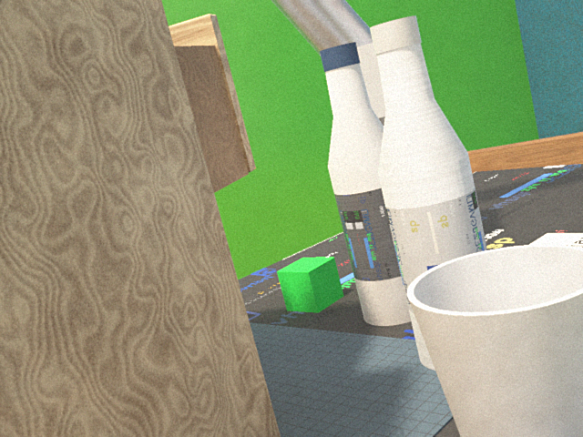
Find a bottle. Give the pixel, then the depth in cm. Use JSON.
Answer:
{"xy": [422, 166], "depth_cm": 41.3}

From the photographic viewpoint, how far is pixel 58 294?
23.6cm

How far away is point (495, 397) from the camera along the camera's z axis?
0.933 feet

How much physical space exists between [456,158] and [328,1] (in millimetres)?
312

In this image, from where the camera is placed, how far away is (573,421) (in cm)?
28.3

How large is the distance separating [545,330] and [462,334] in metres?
0.033

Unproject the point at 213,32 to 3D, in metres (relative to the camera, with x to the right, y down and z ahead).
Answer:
(-0.056, -0.133, 0.473)

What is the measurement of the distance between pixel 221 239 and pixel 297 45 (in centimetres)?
345.5

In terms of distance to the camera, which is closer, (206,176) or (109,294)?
(109,294)

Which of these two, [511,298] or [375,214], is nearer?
[511,298]

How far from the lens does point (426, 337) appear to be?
30.4 centimetres

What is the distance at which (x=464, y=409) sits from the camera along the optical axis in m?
0.301

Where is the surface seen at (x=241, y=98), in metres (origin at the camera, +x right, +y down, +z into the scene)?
(-0.272, -0.657, 3.631)

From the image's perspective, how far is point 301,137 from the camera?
147.65 inches

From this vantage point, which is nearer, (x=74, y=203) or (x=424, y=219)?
(x=74, y=203)

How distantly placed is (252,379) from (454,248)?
0.152 m

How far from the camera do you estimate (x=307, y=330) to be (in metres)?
0.582

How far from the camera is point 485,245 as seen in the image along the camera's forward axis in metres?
0.439
